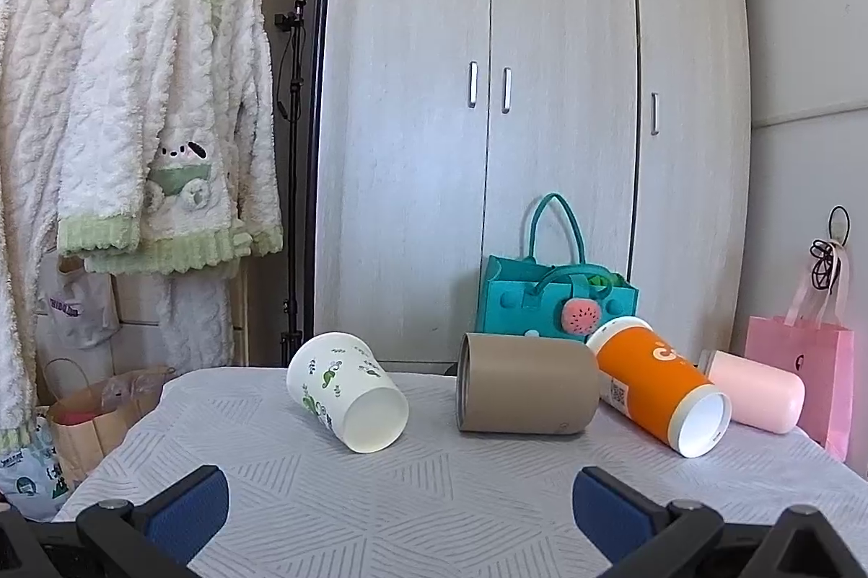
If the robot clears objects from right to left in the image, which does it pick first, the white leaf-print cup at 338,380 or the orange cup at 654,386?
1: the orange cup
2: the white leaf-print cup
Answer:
1
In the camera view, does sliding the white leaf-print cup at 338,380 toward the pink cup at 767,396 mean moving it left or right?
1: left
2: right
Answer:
2
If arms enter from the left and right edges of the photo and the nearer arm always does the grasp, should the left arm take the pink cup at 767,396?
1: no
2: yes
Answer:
1
